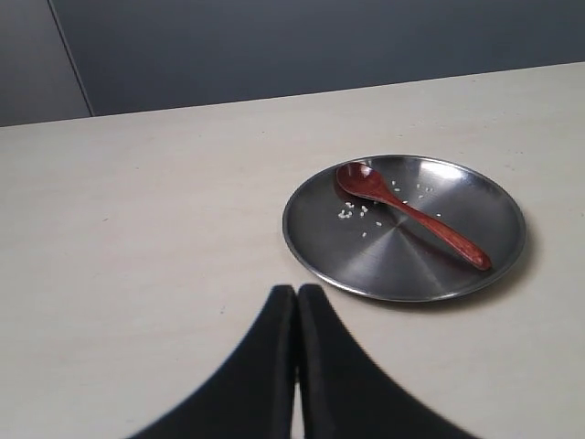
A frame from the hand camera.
Q: Can you tell how far the wooden spoon at (440, 230) is from the camera, in centimetres?
A: 36.8
Q: Tell me the distance from the viewpoint to point (150, 148). [centimetres]
A: 57.1
Q: please estimate depth for point (566, 137)
[centimetres]
A: 51.1
Q: How far is point (357, 53) from me, looking through this camera, in centimetres?
A: 89.5
Q: Quick one: depth of the steel plate at (383, 270), in centimetres?
A: 35.4
Q: what is distance between the wooden spoon at (440, 230) and the steel plate at (383, 270)
[centimetres]
A: 5.9
Q: Can you tell how far point (197, 59) is from the camera, in centimetres?
A: 88.9
